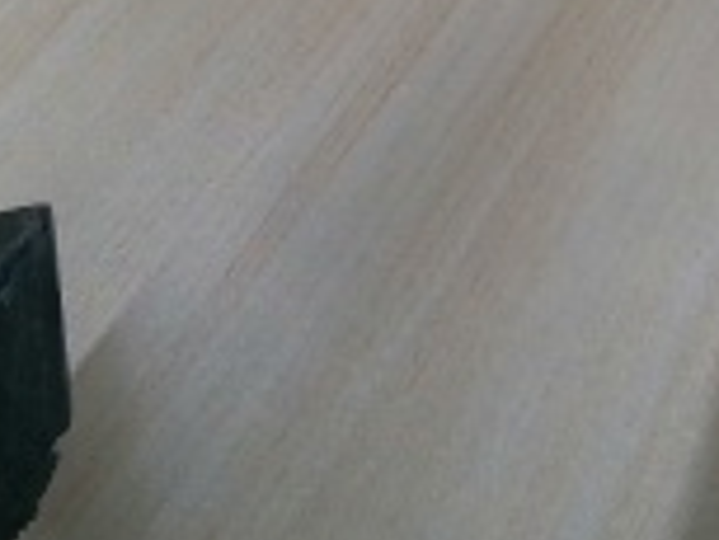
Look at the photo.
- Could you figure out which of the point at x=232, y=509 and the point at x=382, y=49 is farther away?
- the point at x=382, y=49
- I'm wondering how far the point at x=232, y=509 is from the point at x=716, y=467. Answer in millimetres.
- approximately 49 millimeters
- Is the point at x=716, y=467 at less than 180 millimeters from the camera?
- yep
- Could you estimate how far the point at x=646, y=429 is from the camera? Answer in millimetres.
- approximately 106 millimeters
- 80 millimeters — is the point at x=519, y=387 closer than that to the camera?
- nope
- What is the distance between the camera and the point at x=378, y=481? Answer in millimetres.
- approximately 104 millimeters
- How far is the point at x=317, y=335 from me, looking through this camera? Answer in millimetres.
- approximately 110 millimeters
